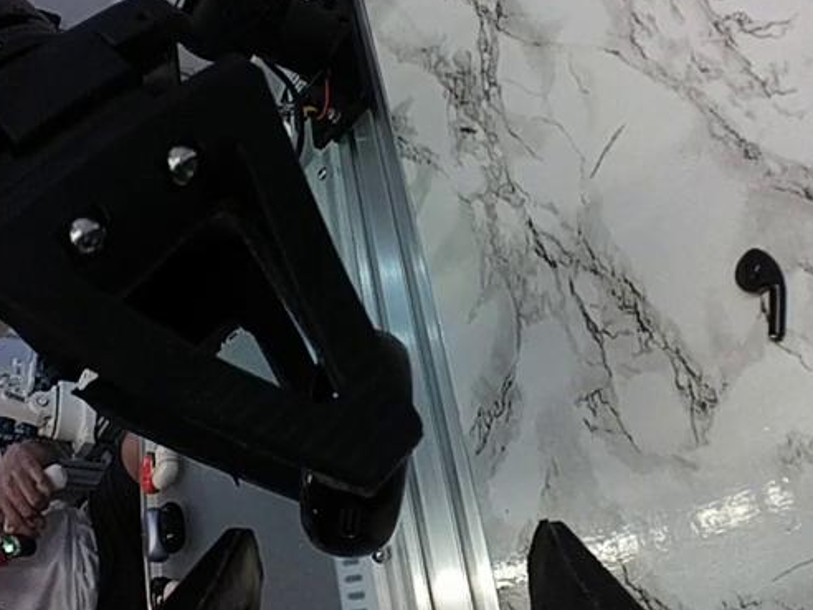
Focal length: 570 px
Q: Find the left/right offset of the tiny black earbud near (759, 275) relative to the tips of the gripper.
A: 12.7 centimetres right.
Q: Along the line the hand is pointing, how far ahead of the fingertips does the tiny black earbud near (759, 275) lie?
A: 8.8 centimetres.
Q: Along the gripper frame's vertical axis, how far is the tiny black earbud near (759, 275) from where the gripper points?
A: 1.1 centimetres up.
